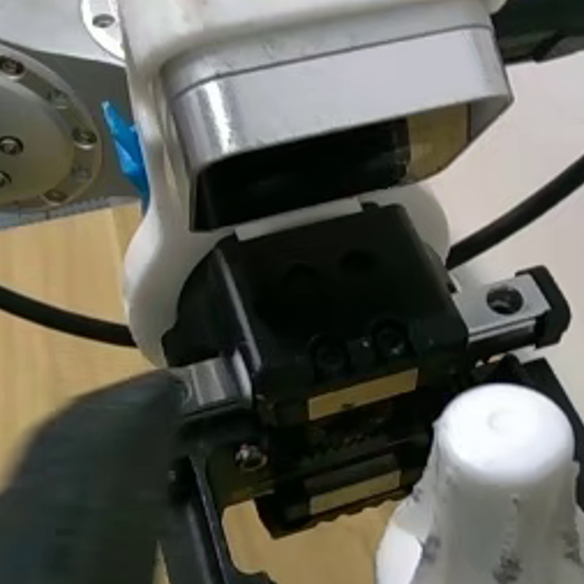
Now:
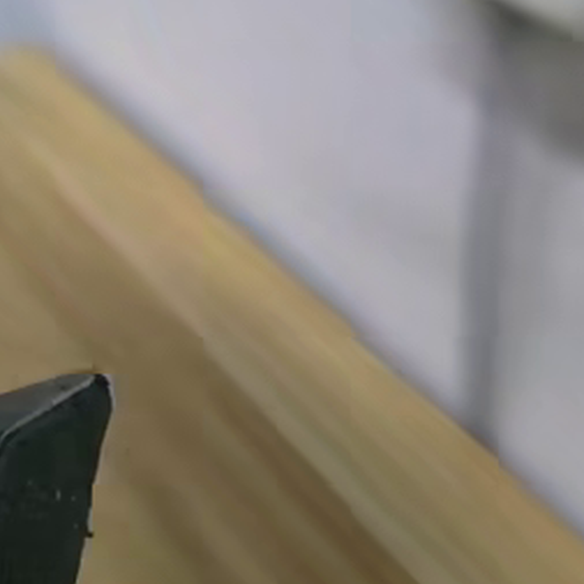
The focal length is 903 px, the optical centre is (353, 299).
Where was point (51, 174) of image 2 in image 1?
hidden
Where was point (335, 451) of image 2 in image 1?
out of view
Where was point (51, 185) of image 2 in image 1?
hidden
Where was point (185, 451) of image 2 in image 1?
out of view
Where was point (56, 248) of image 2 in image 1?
hidden
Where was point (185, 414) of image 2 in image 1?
out of view
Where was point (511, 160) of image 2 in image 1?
out of view
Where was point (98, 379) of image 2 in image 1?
on the gripper
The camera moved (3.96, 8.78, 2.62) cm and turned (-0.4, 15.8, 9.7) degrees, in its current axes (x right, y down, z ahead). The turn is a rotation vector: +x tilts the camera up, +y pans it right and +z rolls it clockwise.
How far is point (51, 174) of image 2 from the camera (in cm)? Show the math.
Match in image 1: hidden, so can't triangulate
Depth by eye ≈ 44.7 cm
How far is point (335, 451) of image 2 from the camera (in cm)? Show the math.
Match in image 1: out of view, so can't triangulate
Depth by eye ≈ 31.2 cm
